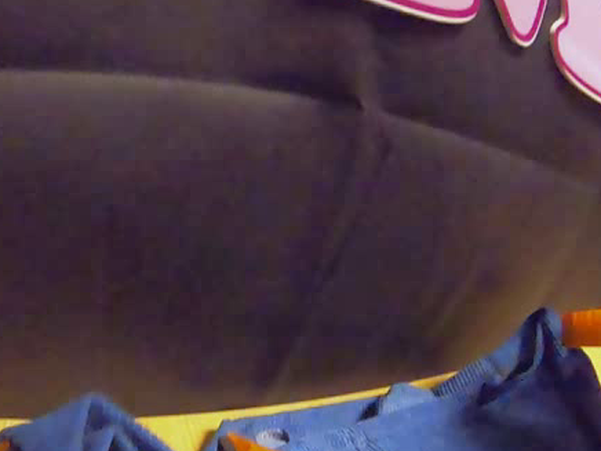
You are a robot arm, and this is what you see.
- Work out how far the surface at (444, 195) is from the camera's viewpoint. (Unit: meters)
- 0.296 m
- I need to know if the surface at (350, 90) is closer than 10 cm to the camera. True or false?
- false
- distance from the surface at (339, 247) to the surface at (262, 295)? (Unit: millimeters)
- 58 mm
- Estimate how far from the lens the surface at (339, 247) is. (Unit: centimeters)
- 27.4 cm
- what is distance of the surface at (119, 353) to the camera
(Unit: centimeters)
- 24.3 cm
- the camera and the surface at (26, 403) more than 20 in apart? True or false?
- false
